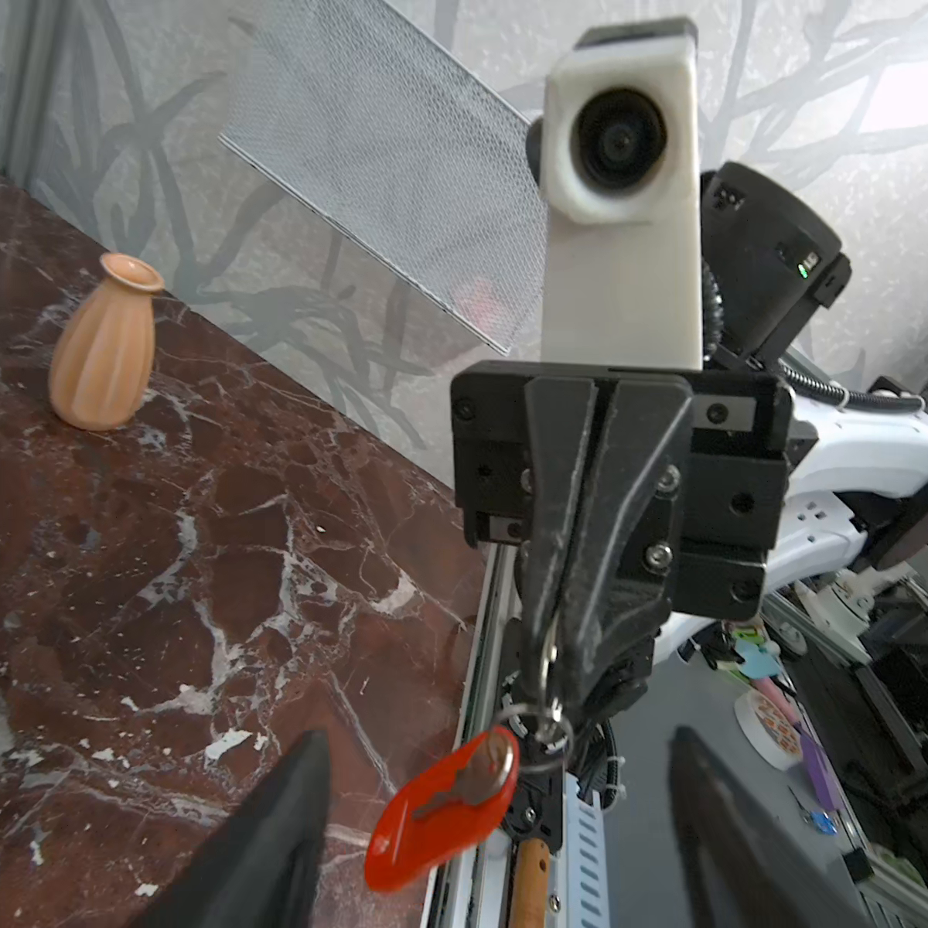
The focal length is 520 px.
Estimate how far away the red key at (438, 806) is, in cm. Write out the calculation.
Actual size ~ 1.9 cm
Opposite edges: (417, 776), (467, 848)
Apparent size = sqrt((467 - 417)**2 + (848 - 776)**2) = 88 px
Depth = focal length * actual size / apparent size = 520 * 1.9 / 88 = 11.2 cm
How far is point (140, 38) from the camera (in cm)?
57.2
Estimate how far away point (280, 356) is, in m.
0.699
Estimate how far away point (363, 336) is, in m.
0.679
